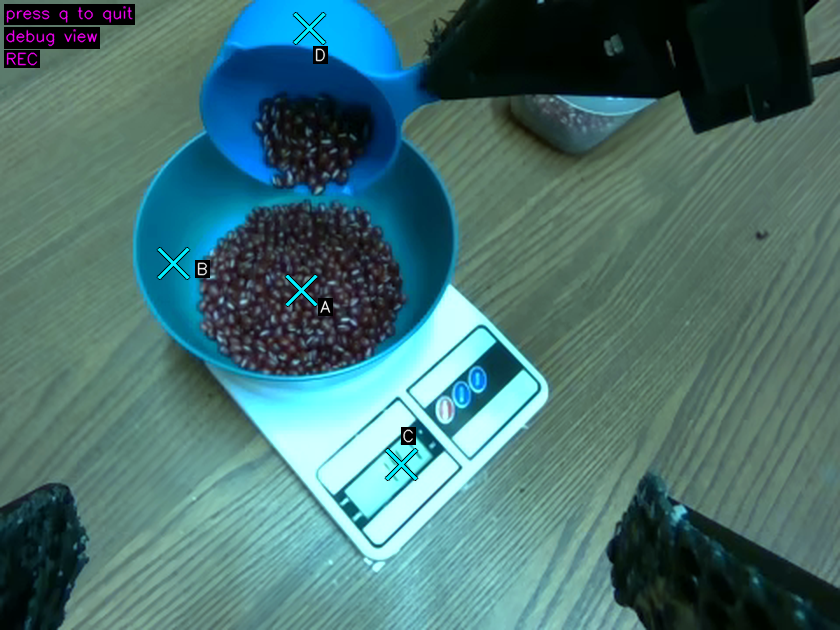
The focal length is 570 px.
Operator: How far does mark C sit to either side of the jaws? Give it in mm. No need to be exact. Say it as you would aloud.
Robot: Right twenty-four millimetres.
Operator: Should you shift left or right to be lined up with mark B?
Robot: Left.
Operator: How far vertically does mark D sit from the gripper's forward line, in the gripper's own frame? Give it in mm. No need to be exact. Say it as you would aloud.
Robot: Up seventy-six millimetres.
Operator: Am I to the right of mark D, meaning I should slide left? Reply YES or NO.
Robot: YES.
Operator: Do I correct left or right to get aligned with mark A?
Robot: Left.
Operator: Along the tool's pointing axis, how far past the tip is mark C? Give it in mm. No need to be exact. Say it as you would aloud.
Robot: One hundred eighty-seven millimetres.
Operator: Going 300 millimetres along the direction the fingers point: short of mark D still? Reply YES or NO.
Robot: NO.
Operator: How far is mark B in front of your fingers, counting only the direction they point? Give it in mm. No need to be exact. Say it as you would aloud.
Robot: Two hundred thirty-three millimetres.
